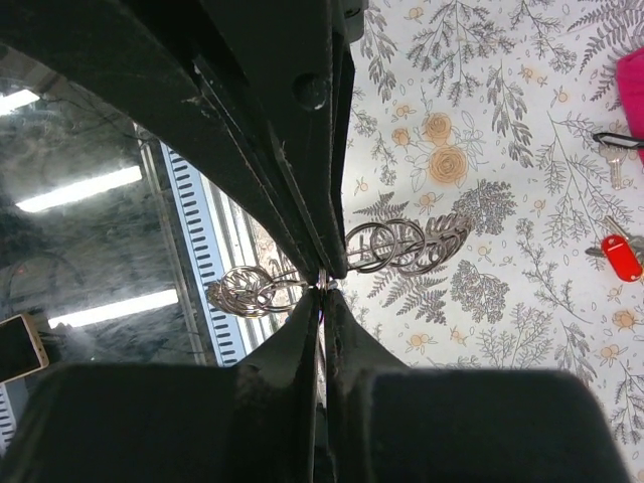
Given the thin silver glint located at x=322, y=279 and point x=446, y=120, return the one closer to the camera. The nearer one is the thin silver glint located at x=322, y=279.
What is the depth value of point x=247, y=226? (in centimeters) Roughly 46.2 centimeters.
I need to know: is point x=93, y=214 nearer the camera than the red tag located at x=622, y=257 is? No
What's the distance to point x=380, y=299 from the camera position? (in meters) It's 0.442 meters away.
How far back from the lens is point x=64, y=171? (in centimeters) About 50.0 centimeters from the camera.
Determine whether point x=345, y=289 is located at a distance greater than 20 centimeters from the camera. Yes
